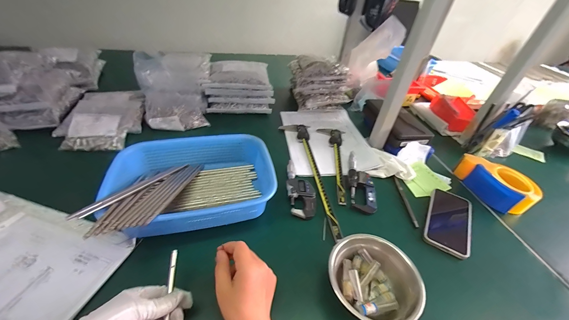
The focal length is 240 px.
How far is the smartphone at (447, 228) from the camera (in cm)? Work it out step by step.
Edges: (448, 191), (448, 253)
Actual span parallel to the image plane ≈ 12.5 cm
Span in the image = 253 - 191 = 62 px
Distance = focal length * actual span / span in the image = 240 * 12.5 / 62 = 48.4 cm
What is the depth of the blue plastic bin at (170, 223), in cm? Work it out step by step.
Edges: (95, 198), (275, 175)
Actual span parallel to the image plane ≈ 35.7 cm
Span in the image = sqrt((275 - 95)^2 + (198 - 175)^2) = 181 px
Distance = focal length * actual span / span in the image = 240 * 35.7 / 181 = 47.3 cm
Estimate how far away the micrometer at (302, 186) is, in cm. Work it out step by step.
Edges: (291, 160), (301, 218)
Actual span parallel to the image plane ≈ 12.8 cm
Span in the image = sqrt((301 - 291)^2 + (218 - 160)^2) = 59 px
Distance = focal length * actual span / span in the image = 240 * 12.8 / 59 = 52.1 cm
